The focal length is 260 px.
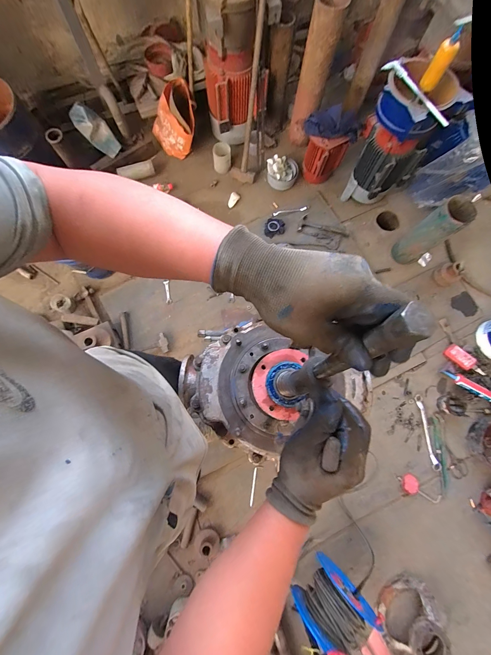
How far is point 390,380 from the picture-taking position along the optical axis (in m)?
1.446

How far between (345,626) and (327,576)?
13.8cm

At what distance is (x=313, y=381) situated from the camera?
0.354 meters

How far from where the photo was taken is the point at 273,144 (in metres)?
1.782

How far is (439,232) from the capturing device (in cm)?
132.4

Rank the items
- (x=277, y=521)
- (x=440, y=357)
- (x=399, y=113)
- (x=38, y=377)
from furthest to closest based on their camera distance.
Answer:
(x=440, y=357) > (x=399, y=113) > (x=277, y=521) > (x=38, y=377)

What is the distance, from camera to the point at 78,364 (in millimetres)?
290

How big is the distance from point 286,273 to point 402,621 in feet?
5.622

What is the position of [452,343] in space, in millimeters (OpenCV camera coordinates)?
(1151, 90, 1469)

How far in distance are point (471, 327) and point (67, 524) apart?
198.0cm

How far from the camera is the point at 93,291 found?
1479mm

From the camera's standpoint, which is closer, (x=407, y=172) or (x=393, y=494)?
(x=393, y=494)

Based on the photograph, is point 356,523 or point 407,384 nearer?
point 356,523

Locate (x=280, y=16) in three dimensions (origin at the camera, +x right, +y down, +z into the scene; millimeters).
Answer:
(165, -1461, 1238)

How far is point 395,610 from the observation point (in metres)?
1.163

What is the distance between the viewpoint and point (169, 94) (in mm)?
1404

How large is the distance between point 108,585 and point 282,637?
1.475 metres

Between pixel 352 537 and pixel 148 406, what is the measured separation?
139.9cm

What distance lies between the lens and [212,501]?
1264 mm

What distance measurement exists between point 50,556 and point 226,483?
49.63 inches

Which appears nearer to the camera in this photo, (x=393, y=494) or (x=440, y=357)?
(x=393, y=494)

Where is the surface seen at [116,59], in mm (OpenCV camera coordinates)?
(-821, -1712, 1683)

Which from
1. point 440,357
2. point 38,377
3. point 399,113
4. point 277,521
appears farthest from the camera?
point 440,357
